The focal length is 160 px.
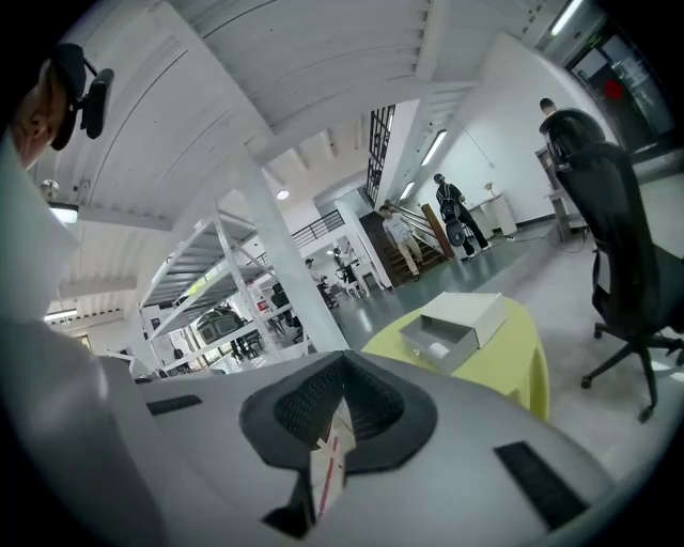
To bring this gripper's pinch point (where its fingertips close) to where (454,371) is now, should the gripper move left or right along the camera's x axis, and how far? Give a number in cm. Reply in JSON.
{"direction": "right", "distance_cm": 27.2}

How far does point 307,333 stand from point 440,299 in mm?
1211

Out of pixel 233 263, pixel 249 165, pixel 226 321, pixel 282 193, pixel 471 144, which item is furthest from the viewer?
pixel 282 193

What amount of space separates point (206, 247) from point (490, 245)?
4212 millimetres

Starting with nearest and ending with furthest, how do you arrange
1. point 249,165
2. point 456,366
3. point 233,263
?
1. point 456,366
2. point 233,263
3. point 249,165

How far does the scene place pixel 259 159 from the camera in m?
1.527

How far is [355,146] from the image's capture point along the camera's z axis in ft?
22.855

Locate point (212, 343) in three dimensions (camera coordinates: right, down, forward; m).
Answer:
(-1.055, 0.569, 1.010)

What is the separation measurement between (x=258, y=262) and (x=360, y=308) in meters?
2.323

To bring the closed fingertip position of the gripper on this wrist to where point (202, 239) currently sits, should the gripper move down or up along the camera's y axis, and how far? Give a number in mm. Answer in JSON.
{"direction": "up", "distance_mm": 333}

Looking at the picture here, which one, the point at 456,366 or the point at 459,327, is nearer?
the point at 456,366

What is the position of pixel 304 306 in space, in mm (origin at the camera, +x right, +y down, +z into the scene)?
(-363, 305, 1406)

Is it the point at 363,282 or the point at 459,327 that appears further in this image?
the point at 363,282

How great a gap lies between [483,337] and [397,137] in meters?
3.617

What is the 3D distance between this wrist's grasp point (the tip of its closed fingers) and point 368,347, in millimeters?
627

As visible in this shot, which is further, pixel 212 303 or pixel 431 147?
pixel 431 147

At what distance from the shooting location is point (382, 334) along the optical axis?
2.336 feet

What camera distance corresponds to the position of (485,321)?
0.321 m

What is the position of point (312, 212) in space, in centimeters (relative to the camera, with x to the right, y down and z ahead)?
(-154.6, -292.4, 746.9)

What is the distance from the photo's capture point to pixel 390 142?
281.7 cm

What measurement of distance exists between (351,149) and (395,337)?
30.235 ft

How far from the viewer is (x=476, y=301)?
393 millimetres

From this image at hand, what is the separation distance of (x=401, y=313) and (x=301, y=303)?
1.254m

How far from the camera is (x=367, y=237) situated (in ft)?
10.935

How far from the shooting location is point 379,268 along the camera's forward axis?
3.437 meters

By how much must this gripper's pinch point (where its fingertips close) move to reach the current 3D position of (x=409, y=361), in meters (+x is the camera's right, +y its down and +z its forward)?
(0.209, 0.223, 0.334)

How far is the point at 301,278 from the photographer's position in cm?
142.5
